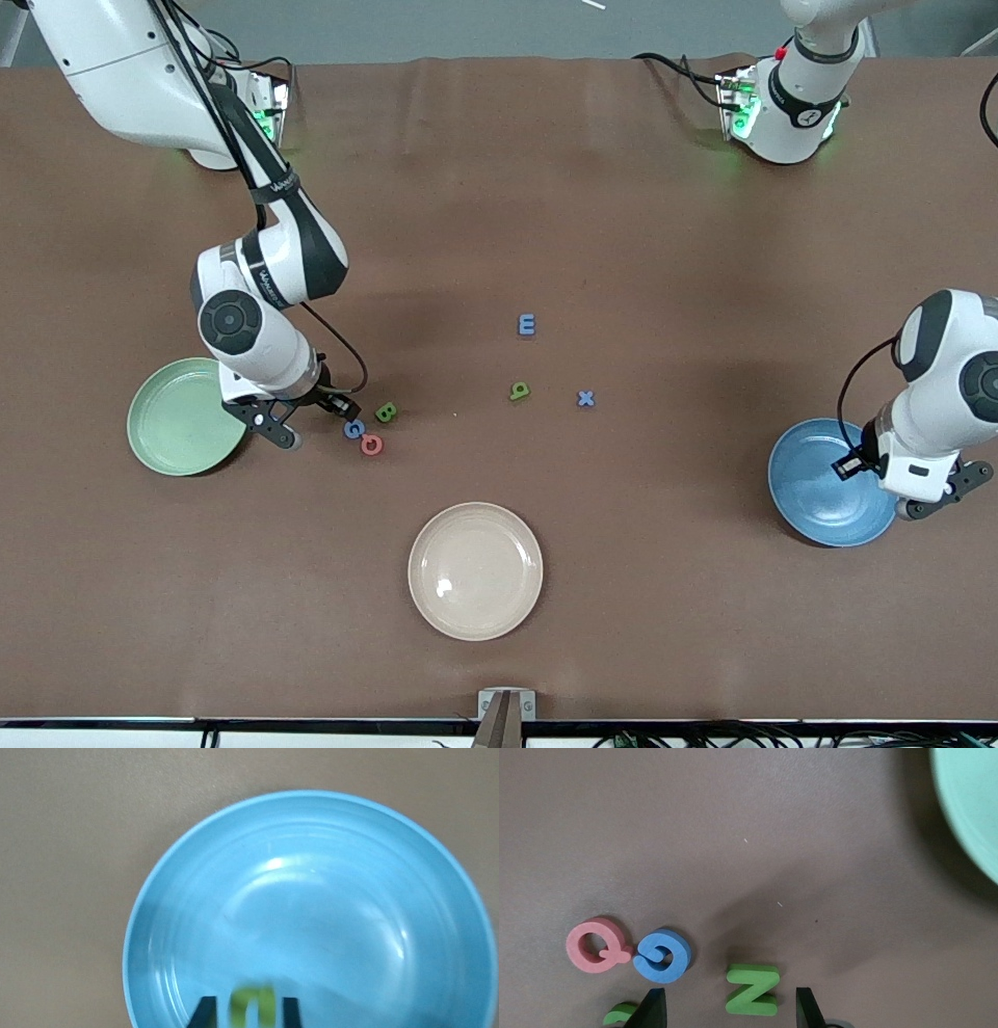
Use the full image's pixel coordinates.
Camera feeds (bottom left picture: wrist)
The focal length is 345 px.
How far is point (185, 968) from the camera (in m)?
0.207
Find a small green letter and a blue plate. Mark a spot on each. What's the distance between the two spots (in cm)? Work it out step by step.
Small green letter: pixel (265, 1008), depth ~ 20.6 cm
Blue plate: pixel (356, 904), depth ~ 19.7 cm
Difference across the image ~ 8.1 cm
Depth difference = 20.6 - 19.7 = 0.9 cm
Distance = sqrt(difference across the image**2 + depth difference**2) = sqrt(8.1**2 + 0.9**2) = 8.1 cm
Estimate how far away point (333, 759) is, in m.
0.194
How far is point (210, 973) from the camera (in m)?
0.208
